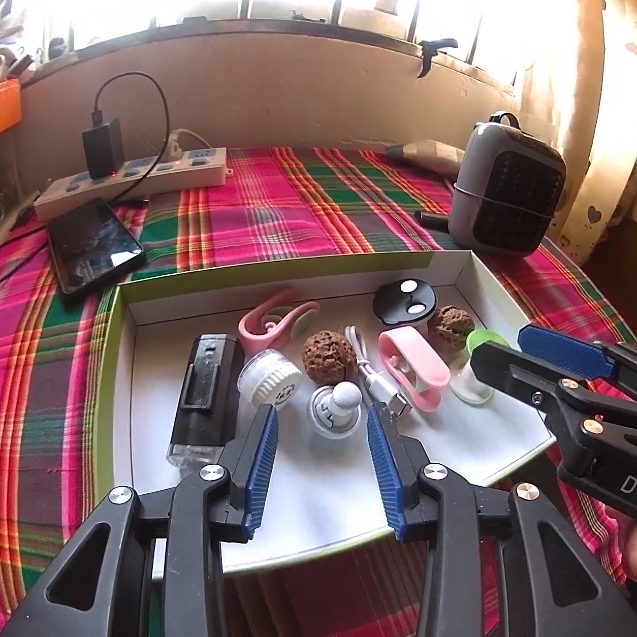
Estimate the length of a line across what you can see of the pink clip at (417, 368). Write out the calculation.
Real size ≈ 4.8 cm
Edge pixels: (388, 330), (440, 399)
Size in pixels = √((440 - 388)² + (399 - 330)²) = 86 px
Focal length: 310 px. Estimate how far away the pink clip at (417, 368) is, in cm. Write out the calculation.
Depth = focal length × real size / size in pixels = 310 × 4.8 / 86 = 17.3 cm
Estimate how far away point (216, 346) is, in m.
0.15
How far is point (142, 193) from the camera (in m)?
0.28
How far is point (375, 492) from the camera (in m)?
0.13
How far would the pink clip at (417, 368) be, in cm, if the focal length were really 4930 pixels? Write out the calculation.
Depth = focal length × real size / size in pixels = 4930 × 4.8 / 86 = 275.2 cm
